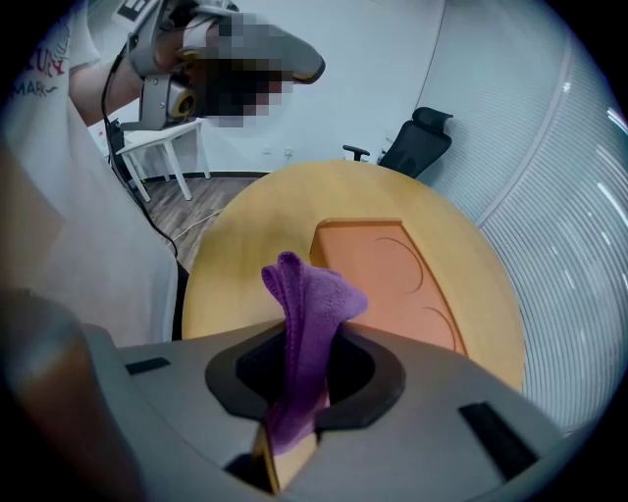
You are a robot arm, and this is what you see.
| more remote of the box at 388,270 and the bunched cloth at 306,305 | The box. |
| deeper of point 235,300 and point 437,151 | Point 437,151. |
| the bunched cloth at 306,305 → point 340,111 length | 181.0 cm. |
| point 340,111/point 258,158 farther from lens | Point 258,158. |
| front-most of point 437,212, point 281,246 | Point 281,246. |
| distance between point 235,300 and point 258,158 | 192.2 cm. |
| d(the box at 388,270, point 281,246) | 17.2 cm. |
